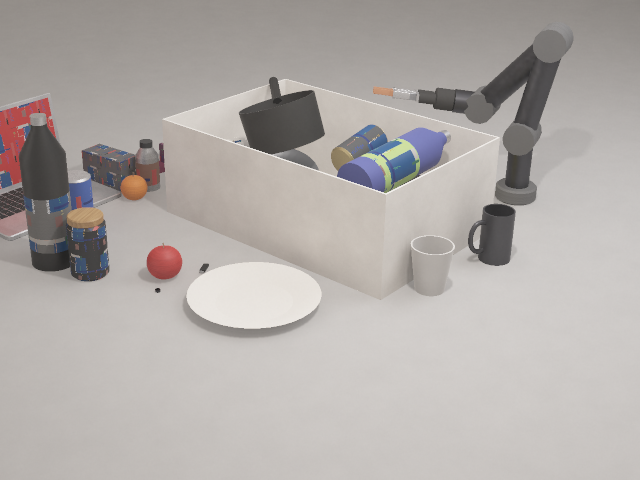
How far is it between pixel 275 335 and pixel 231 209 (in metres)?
0.407

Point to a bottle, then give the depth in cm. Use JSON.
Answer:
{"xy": [45, 196], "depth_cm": 189.3}

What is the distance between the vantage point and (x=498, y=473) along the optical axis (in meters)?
1.438

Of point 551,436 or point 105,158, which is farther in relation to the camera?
point 105,158

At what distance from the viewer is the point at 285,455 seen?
1.466 meters

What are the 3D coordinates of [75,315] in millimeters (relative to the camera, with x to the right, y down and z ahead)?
(-449, 139, 1815)

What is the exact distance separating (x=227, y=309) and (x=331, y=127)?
26.95 inches

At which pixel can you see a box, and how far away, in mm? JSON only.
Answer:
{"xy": [108, 165], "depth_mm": 2313}

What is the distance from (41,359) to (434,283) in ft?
2.401

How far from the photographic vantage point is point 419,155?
1.972m

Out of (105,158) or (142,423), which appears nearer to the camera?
(142,423)

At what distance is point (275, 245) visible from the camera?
2.028 m

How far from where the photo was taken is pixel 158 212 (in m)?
2.223

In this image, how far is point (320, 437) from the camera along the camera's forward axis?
1.505 metres

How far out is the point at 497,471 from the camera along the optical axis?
4.729 ft

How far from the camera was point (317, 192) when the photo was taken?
189.9 cm

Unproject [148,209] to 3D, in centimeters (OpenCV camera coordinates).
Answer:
(-38.8, -6.9, 223.6)

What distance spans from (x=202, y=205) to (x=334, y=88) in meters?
1.049

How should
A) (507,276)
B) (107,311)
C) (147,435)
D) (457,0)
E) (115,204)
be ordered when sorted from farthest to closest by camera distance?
(457,0) → (115,204) → (507,276) → (107,311) → (147,435)
